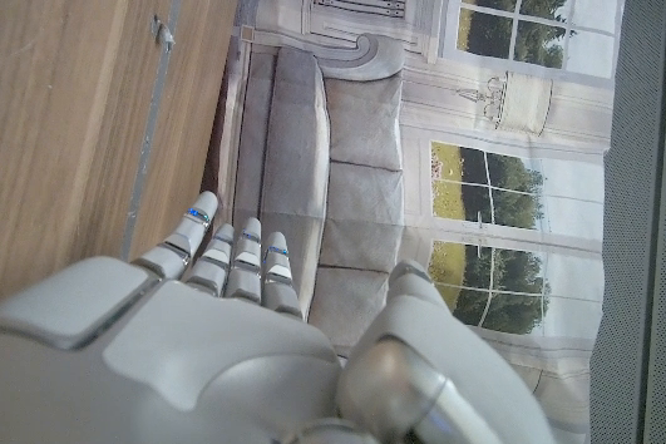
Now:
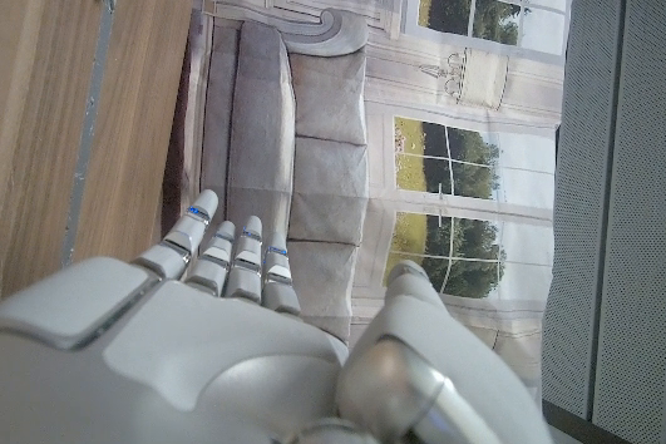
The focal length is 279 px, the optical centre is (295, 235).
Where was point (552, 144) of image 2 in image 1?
[601, 172]
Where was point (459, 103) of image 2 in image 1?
[499, 128]
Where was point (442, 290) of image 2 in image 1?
[480, 323]
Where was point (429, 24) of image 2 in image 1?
[468, 48]
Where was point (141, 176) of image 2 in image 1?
[180, 203]
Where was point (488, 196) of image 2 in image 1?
[531, 225]
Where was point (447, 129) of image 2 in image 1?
[486, 155]
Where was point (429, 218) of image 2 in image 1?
[468, 248]
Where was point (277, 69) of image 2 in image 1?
[312, 94]
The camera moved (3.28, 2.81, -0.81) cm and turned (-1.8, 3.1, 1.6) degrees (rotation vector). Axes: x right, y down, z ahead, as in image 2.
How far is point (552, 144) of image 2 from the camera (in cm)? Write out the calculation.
Same point in image 1: (601, 172)
Lens distortion: small, but non-square pixels can throw off triangulation
Depth: about 65.2 cm
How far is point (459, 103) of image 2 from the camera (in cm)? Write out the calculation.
Same point in image 1: (499, 128)
Lens distortion: small, but non-square pixels can throw off triangulation
Depth: about 63.1 cm
